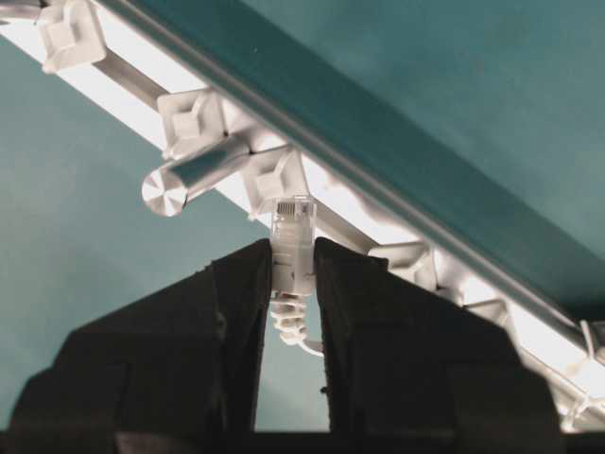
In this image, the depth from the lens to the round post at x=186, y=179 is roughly 0.153 meters.
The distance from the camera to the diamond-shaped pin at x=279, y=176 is 0.189 meters.
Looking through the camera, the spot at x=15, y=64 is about 0.242 meters away.
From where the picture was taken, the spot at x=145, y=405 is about 0.070 meters away.
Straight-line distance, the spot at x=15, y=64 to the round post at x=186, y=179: 0.134 meters.
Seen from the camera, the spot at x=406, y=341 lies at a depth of 0.084 meters.
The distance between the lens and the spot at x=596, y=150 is 0.201 meters.
